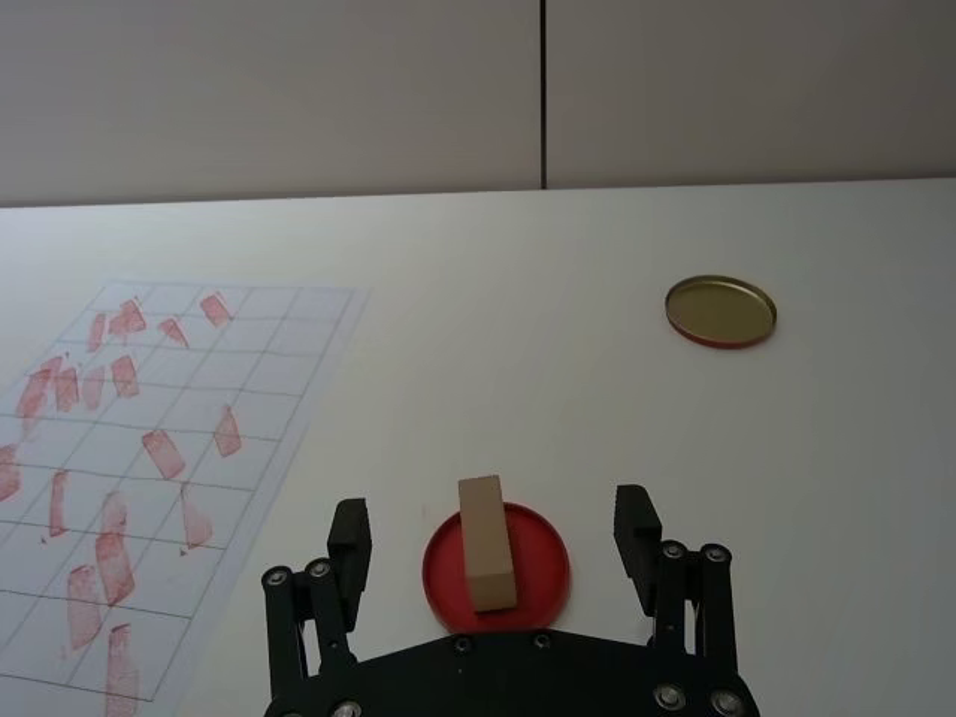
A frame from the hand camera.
**Depth to the wooden stamp, please. Give it in inches.**
Approx. 9.2 inches

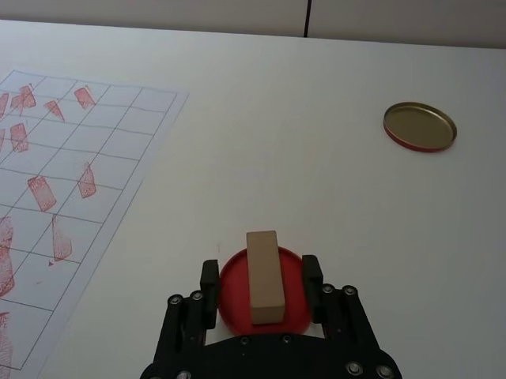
**Depth to the stamp, please. Give it in inches.**
Approx. 6.8 inches

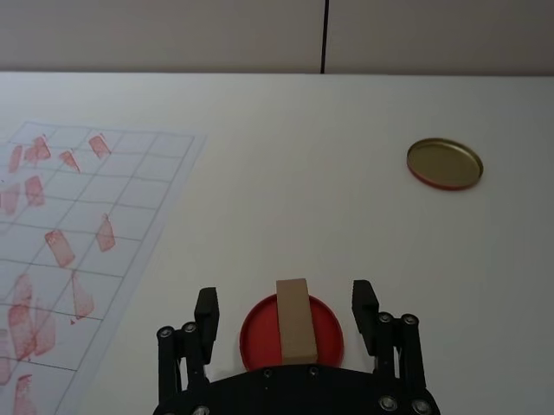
**Depth to the flat gold round disc, please. Give it in inches.**
Approx. 12.5 inches

